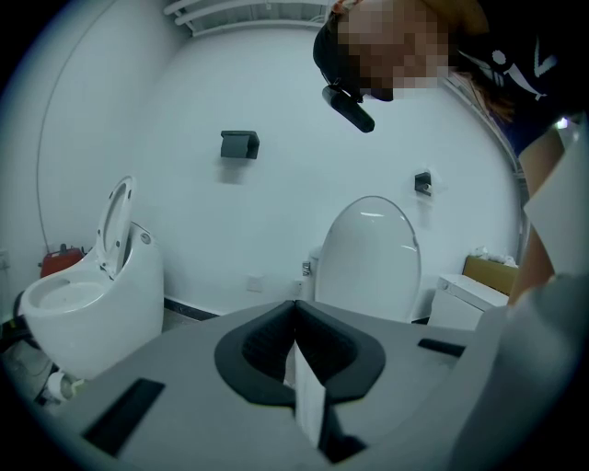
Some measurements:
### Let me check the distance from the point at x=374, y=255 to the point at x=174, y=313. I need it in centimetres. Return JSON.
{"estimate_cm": 124}

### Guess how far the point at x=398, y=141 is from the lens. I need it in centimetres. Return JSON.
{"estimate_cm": 70}

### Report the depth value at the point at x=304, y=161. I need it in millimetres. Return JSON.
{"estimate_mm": 695}

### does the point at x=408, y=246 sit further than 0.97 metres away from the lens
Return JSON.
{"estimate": false}

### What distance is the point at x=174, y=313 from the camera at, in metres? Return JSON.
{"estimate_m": 0.72}

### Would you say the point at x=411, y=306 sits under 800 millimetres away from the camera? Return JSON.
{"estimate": true}

